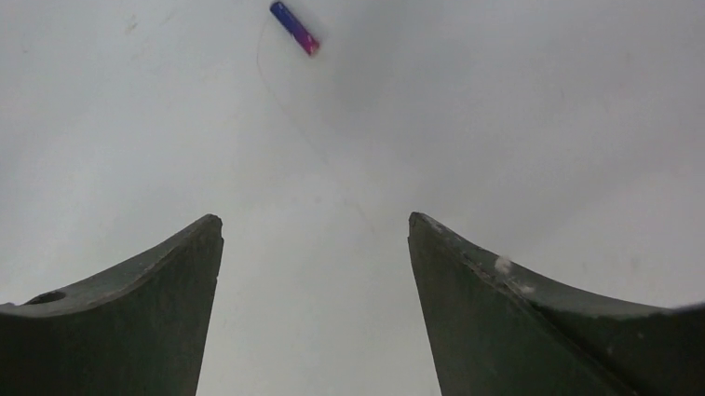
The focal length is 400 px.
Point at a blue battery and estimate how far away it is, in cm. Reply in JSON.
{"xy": [294, 27], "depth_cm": 26.6}
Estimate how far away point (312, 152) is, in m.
0.266
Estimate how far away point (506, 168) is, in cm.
24.3
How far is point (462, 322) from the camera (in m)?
0.095
